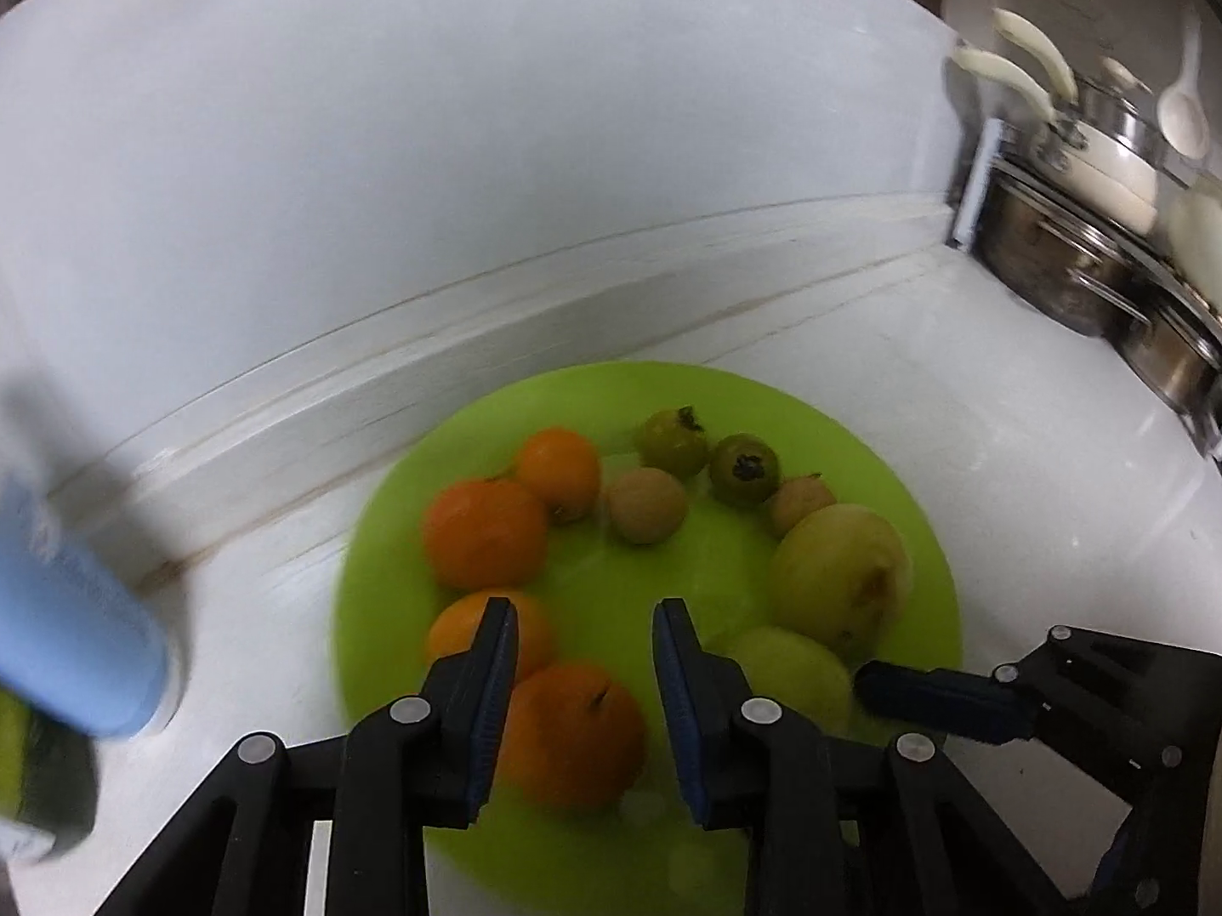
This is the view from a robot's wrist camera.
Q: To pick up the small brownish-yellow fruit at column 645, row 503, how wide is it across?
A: 0.028m
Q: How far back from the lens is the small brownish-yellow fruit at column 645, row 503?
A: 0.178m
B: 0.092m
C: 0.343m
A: A
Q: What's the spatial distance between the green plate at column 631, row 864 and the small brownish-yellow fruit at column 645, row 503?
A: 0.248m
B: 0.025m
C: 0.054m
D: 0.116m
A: D
